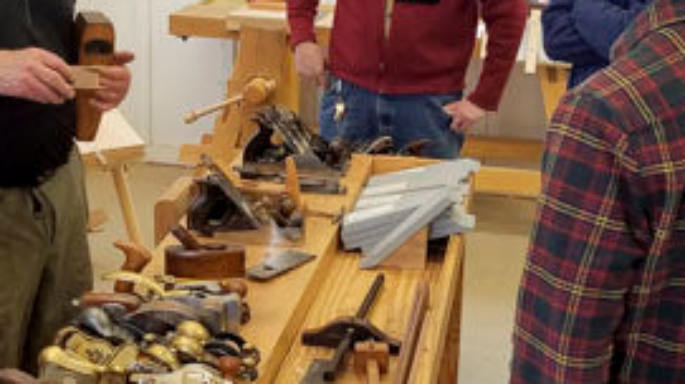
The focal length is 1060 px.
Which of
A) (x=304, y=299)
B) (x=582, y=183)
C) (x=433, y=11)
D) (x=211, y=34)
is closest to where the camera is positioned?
(x=582, y=183)

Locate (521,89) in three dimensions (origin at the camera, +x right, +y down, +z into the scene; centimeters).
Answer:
(94, -54, 549)

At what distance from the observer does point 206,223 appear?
245cm

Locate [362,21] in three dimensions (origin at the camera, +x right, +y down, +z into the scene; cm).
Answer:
(7, -58, 357)

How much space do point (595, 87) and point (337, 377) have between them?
864mm

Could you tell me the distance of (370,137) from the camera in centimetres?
370

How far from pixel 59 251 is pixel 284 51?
7.97 ft

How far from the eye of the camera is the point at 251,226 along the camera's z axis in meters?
2.44

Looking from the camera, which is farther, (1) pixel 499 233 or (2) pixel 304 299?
(1) pixel 499 233

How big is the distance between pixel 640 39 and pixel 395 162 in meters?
1.60

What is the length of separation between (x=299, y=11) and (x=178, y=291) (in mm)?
1991

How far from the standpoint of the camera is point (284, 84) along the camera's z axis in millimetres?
5026

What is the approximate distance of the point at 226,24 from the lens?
488 cm

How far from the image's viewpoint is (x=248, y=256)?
233 centimetres

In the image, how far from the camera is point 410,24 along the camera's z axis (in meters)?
3.52

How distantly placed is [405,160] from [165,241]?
0.87m

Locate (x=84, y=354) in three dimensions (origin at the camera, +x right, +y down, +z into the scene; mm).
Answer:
(-422, 267, 1813)

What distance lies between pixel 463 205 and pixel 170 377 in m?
1.08

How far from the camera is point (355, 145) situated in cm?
363

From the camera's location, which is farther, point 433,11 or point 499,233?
point 499,233

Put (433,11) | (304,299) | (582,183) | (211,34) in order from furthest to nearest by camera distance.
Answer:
(211,34) > (433,11) > (304,299) > (582,183)

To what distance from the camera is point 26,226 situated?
98.5 inches

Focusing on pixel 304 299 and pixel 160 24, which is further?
pixel 160 24
